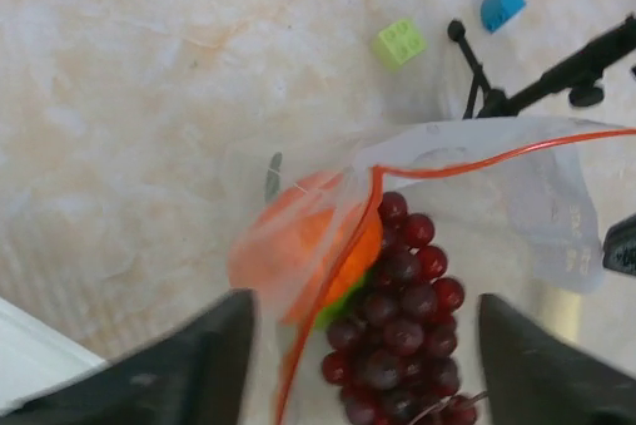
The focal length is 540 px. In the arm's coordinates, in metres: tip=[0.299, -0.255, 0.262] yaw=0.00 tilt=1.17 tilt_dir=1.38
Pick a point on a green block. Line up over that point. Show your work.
Green block: at (398, 43)
Going straight down, the gripper lands at: (212, 350)
Offset right in the picture ≈ 0.128 m
Offset up in the picture ≈ 0.255 m
Picture right, in the arm's axes = (cos(yaw), sin(yaw)) = (cos(0.00), sin(0.00)) = (1.000, 0.000)
Picture up, in the arm's axes = (-sin(yaw), cos(yaw)) = (0.000, 1.000)
Move = offset right · picture right + offset up · picture up = 0.128 · (1.000, 0.000) + 0.255 · (0.000, 1.000) = (0.128, 0.255) m
Target = tip + move = (0.299, -0.255) + (0.128, 0.255) = (0.427, 0.000) m
Length of the move = √(0.128² + 0.255²) = 0.285 m
Already lined up (within 0.02 m)? 0.285 ≥ 0.02, so no
